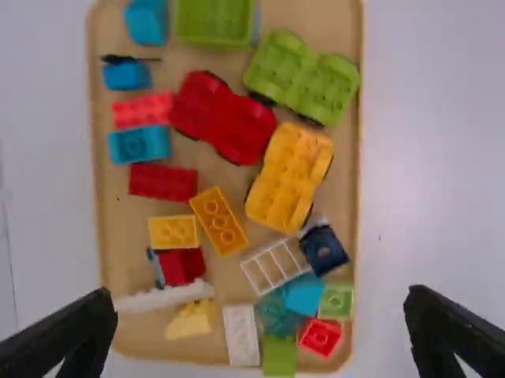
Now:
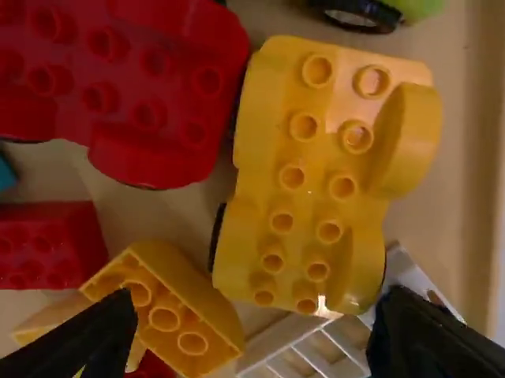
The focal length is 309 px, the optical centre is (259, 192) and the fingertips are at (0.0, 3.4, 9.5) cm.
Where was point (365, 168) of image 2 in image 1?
[306, 171]
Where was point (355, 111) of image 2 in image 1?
[305, 151]
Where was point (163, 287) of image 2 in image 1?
[223, 206]
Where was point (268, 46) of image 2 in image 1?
[282, 124]
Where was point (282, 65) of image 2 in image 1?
[286, 131]
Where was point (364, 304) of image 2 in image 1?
[299, 225]
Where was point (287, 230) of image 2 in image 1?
[278, 186]
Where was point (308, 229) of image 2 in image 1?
[286, 188]
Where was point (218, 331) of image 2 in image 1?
[240, 229]
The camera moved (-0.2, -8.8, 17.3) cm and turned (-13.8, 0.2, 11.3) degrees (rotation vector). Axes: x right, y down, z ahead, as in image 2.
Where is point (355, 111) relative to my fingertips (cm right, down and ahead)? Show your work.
Match in image 1: (305, 151)
Lens distortion: small
Without the rotation = (305, 151) rotated by (13.8, -0.2, -11.3) degrees = (290, 63)
Parallax in x = 290 - 355 = -65 px
Pixels from centre = 290 - 259 = 31 px
Depth = (focal length * move right - pixels from centre * move ahead) / parallax = (309 * (-0.2) - 31 * 17.3) / (-65) = (-61.8 - 536.3) / (-65) = -598.1 / (-65) = 9.2 cm
Right of the camera = (x - centre x) * depth / focal length = (355 - 259) * 9.2 / 309 = 2.9 cm
Down from the camera = (y - centre y) * depth / focal length = (111 - 192) * 9.2 / 309 = -2.4 cm
From the fingertips = (right, down, depth) - fingertips = (2.9, -2.4, 9.2) - (0.0, 3.4, 9.5) = (2.9, -5.8, -0.3) cm
Would closing now pinch that exact spot? no
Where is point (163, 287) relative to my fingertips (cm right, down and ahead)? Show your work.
Match in image 1: (223, 206)
Lens distortion: small
Without the rotation = (223, 206) rotated by (13.8, -0.2, -11.3) degrees = (217, 138)
Parallax in y = 138 - 287 = -149 px
Pixels from centre = 138 - 192 = -54 px
Depth = (focal length * move down - pixels from centre * move ahead) / parallax = (309 * (-8.8) - (-54) * 17.3) / (-149) = (-2719.2 - (-934.2)) / (-149) = -1785 / (-149) = 12.0 cm
Right of the camera = (x - centre x) * depth / focal length = (163 - 259) * 12.0 / 309 = -3.7 cm
Down from the camera = (y - centre y) * depth / focal length = (287 - 192) * 12.0 / 309 = 3.7 cm
From the fingertips = (right, down, depth) - fingertips = (-3.7, 3.7, 12.0) - (0.0, 3.4, 9.5) = (-3.7, 0.3, 2.5) cm
Would closing now pinch that exact spot? no
